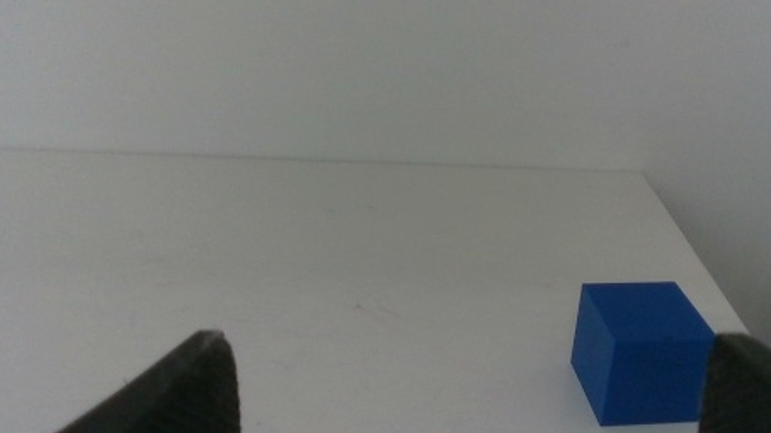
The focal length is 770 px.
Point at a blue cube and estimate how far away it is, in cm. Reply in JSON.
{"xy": [644, 336], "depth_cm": 35.8}
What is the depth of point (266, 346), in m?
0.422
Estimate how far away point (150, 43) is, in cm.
62.7
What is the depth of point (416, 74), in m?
0.639
